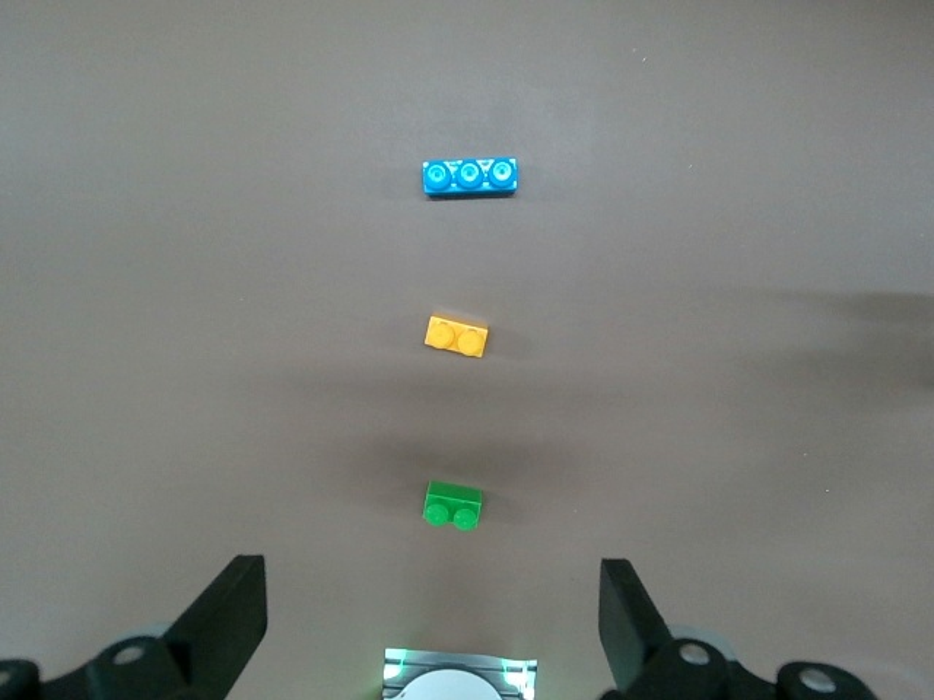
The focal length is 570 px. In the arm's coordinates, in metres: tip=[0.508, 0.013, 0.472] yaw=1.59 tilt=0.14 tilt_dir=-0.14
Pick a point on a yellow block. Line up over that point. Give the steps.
Yellow block: at (456, 336)
Spot straight below the gripper: (471, 314)
Offset right in the image ≈ -0.016 m
Offset up in the image ≈ -0.017 m
Image right, in the arm's axes = (cos(yaw), sin(yaw)) = (cos(1.59), sin(1.59)) = (-0.019, 1.000)
Image up, in the arm's axes = (-sin(yaw), cos(yaw)) = (-1.000, -0.019)
Move = offset right × image right + offset up × image up = -0.016 × (-0.019, 1.000) + (-0.017) × (-1.000, -0.019) = (0.017, -0.016) m
Goal = tip + move = (0.508, 0.013) + (0.017, -0.016) = (0.525, -0.003) m
Distance to move = √(0.017² + (-0.016)²) = 0.023 m
Lined up to begin with (within 0.02 m)? 0.023 ≥ 0.02, so no
